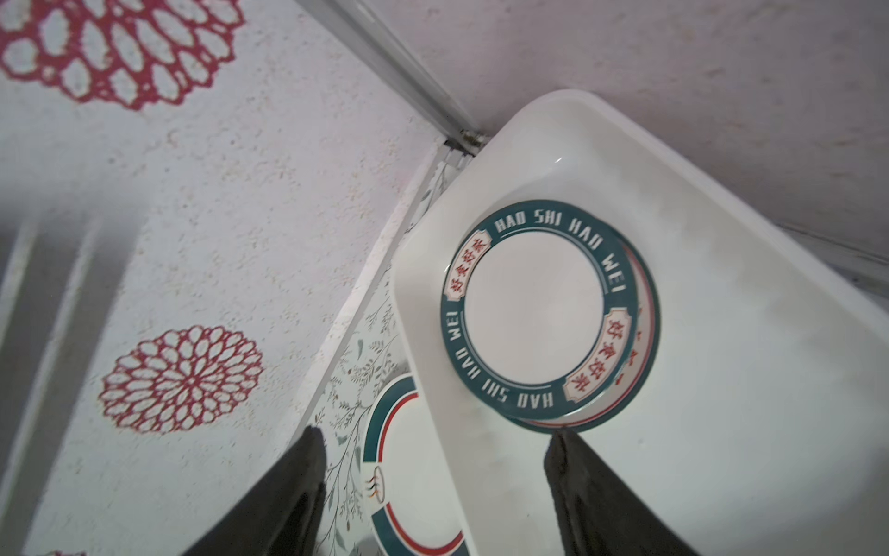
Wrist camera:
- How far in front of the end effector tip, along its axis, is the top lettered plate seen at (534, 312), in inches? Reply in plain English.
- The forward offset of the top lettered plate seen at (534, 312) from the gripper's fingertips along the gripper's axis is 7.4 inches.
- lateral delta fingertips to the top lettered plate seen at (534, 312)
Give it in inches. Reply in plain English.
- The lateral move that lines the hand up with the top lettered plate seen at (534, 312) is 3.5 inches right.
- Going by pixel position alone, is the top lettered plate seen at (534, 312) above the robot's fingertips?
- Yes.
